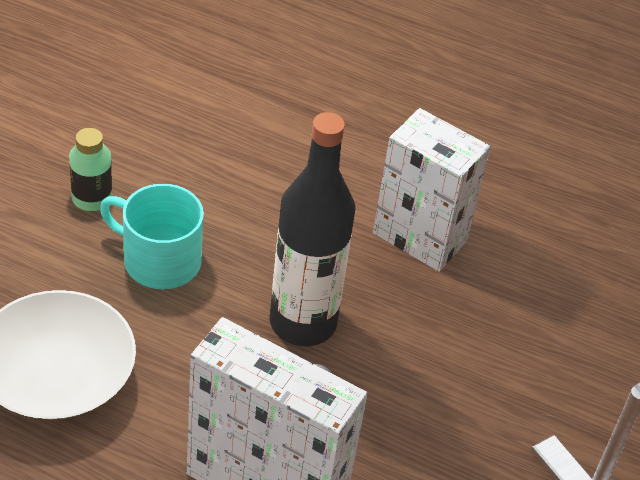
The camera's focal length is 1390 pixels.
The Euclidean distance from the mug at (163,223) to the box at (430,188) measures 0.31 m.
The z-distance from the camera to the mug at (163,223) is 1.60 m.
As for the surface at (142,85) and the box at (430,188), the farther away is the surface at (142,85).
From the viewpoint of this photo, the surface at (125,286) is 1.55 m away.
